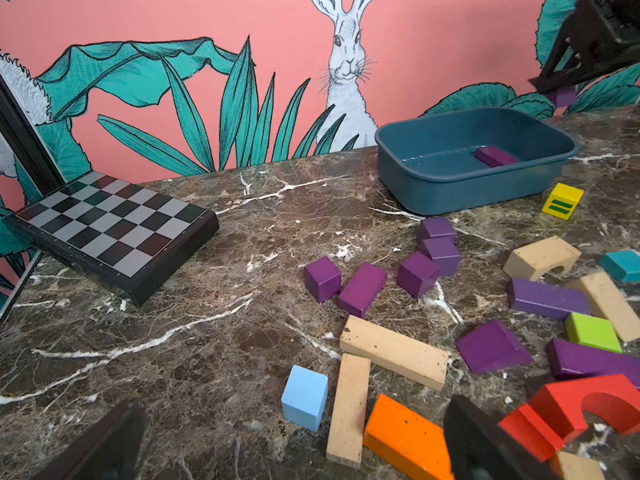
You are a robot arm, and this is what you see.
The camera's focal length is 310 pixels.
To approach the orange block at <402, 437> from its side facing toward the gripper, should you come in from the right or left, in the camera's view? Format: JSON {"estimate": "left"}
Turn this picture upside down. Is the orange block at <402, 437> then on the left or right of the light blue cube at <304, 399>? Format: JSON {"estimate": "left"}
